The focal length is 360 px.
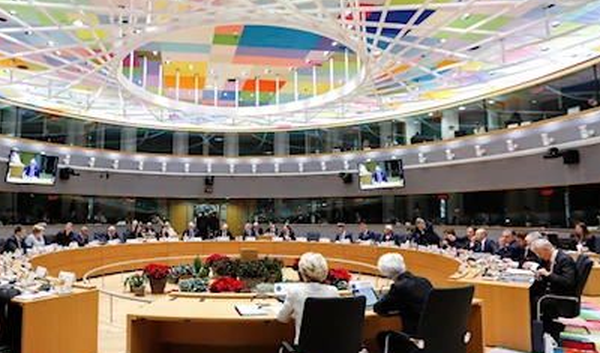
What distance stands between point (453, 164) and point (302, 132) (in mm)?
5802

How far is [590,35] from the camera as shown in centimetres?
946

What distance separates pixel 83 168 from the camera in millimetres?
12769

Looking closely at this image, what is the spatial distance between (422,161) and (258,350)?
441 inches

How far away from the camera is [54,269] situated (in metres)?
7.31

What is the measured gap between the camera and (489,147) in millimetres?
12129

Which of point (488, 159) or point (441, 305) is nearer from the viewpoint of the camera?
point (441, 305)

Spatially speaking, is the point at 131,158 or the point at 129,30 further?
the point at 131,158

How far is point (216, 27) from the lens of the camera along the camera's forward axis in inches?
303

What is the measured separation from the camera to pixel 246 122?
14.8 m

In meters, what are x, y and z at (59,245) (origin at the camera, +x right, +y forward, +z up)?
(-6.05, 8.22, -1.72)

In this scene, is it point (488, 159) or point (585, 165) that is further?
point (488, 159)

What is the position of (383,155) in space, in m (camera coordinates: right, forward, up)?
(2.97, 14.43, 0.72)

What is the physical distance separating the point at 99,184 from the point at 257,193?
6341 millimetres

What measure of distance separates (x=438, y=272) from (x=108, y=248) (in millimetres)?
8360

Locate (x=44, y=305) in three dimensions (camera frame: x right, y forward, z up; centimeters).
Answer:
(-258, 324, -130)

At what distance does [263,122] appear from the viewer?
1412cm

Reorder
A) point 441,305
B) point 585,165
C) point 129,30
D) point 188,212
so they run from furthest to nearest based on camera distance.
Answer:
point 188,212, point 585,165, point 129,30, point 441,305

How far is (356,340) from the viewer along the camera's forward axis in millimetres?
2602

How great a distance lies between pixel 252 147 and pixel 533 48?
31.8 feet

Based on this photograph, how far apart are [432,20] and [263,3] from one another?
3.69m

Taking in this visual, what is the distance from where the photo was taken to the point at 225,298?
3608 millimetres

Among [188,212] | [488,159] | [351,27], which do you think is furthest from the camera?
[188,212]
